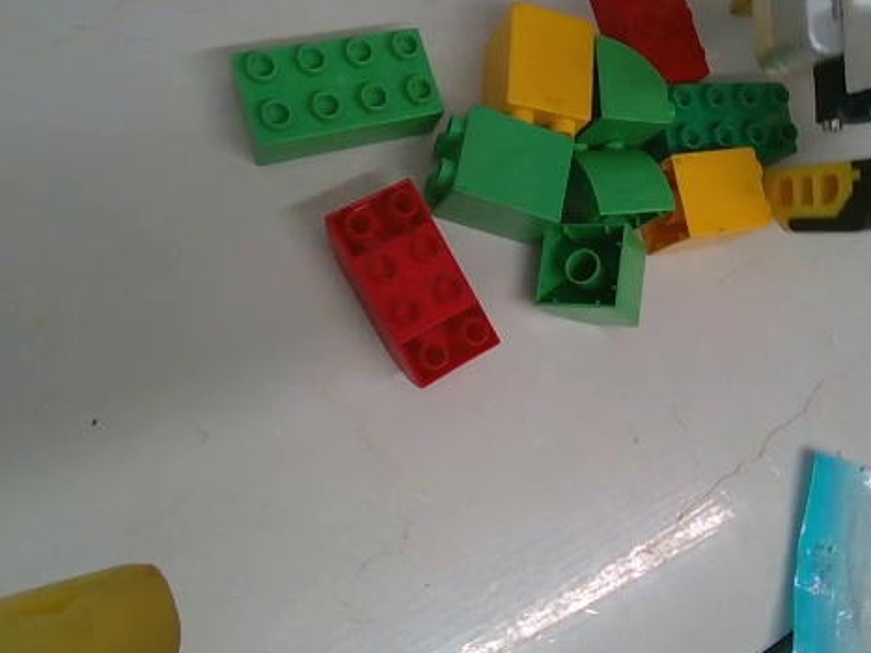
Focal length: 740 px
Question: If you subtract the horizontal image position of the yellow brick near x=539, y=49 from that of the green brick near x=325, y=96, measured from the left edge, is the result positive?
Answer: No.

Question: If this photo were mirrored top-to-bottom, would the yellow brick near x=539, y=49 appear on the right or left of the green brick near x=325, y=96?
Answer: Right.

